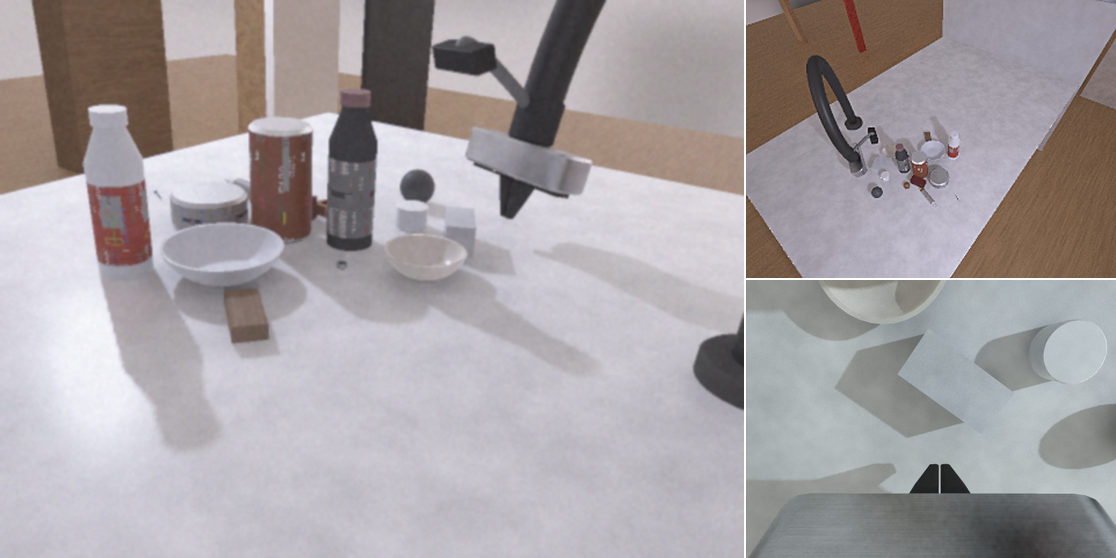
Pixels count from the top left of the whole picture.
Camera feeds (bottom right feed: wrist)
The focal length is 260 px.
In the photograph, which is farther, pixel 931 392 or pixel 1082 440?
pixel 1082 440

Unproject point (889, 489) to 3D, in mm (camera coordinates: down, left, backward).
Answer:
(57, 33, -211)

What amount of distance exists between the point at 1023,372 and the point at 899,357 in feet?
0.285

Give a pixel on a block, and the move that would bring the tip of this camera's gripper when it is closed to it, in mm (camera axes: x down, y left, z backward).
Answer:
[955, 382], offset (-54, -8, 22)

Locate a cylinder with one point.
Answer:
(1068, 351)

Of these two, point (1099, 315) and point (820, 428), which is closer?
point (1099, 315)

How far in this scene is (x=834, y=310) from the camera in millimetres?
177

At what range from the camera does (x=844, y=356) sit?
185 mm

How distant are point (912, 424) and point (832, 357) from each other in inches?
2.92

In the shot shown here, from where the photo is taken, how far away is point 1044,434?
192 millimetres

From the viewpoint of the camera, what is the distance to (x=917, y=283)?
165mm

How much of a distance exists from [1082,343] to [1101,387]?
0.049 metres

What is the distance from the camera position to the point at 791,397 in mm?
195

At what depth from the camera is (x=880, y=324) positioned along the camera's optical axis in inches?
7.01

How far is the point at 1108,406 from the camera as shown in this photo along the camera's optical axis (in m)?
0.184

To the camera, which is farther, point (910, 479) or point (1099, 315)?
point (910, 479)

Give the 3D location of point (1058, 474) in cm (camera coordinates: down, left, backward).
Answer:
(4.2, -9.7, -19.9)

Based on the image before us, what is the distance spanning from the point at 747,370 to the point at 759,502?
4.34 inches

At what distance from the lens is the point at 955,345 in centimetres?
17.9
